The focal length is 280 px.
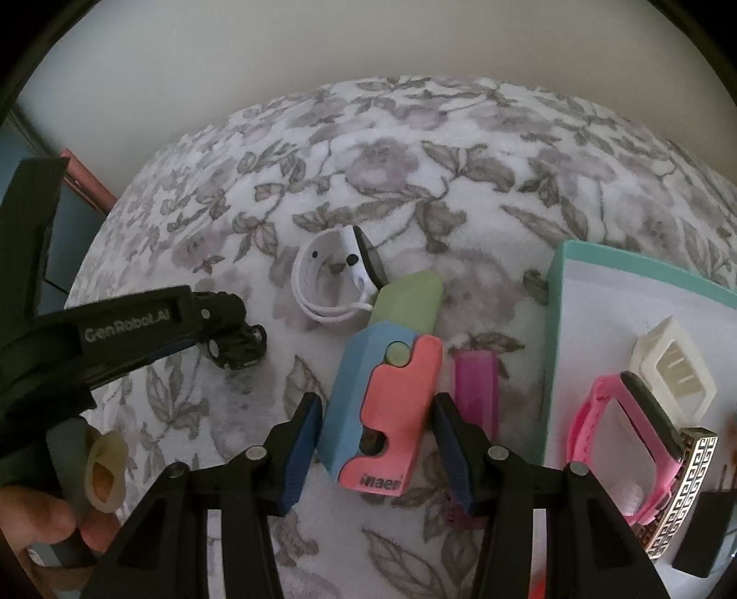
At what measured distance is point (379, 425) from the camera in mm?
99

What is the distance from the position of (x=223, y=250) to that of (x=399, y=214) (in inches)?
5.52

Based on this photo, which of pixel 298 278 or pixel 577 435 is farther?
pixel 298 278

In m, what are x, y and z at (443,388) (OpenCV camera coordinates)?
(0.032, 0.029, 0.124)

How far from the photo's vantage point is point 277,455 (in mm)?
76

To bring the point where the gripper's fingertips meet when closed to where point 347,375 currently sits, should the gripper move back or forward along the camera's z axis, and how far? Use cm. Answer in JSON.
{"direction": "back", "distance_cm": 2.1}

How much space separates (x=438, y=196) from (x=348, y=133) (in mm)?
126

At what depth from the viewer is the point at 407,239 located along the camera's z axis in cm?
15.5

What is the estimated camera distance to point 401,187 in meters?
0.170

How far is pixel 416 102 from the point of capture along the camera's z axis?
214 millimetres

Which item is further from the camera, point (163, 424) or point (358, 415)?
point (163, 424)

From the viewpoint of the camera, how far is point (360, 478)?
9.4 cm

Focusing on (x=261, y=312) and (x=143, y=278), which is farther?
(x=143, y=278)

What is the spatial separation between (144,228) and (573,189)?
0.475 m

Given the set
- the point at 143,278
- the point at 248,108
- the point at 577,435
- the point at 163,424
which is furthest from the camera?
the point at 248,108

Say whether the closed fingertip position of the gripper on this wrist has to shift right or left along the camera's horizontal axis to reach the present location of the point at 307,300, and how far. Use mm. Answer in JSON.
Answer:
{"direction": "left", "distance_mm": 35}

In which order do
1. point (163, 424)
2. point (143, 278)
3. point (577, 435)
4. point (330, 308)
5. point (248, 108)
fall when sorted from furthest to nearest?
point (248, 108) → point (143, 278) → point (163, 424) → point (330, 308) → point (577, 435)

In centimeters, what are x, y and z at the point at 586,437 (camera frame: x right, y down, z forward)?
(8.8, 4.6, 8.6)

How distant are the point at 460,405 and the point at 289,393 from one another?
0.284ft

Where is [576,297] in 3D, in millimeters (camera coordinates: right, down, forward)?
(103, -14, 116)

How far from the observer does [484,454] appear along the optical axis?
74mm

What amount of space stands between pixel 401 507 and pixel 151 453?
0.192 m

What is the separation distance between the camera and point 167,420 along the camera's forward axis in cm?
15.9

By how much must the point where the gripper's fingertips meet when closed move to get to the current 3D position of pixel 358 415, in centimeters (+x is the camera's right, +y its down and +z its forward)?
(-0.7, -0.4, -3.0)

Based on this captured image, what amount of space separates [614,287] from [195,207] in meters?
0.366

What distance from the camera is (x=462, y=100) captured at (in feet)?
0.657

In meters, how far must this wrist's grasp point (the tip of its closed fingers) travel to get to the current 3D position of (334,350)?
0.035
